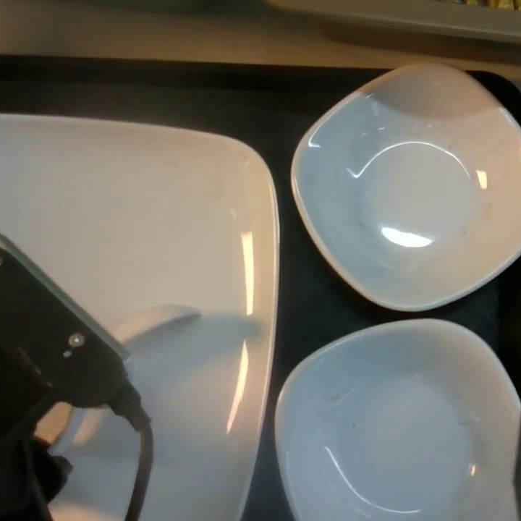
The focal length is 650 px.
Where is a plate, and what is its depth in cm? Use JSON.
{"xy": [131, 205], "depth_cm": 38.6}
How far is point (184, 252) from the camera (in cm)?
38.1
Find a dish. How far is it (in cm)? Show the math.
Location: (420, 176)
Endpoints: (323, 254), (514, 122)
Apparent size = √((514 − 323)² + (254 − 122)²) = 232 px
True size ≈ 12.8 cm
Depth = focal length × true size / apparent size = 650 × 12.8 / 232 = 35.9 cm
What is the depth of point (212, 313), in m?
0.375
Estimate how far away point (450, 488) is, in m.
0.356
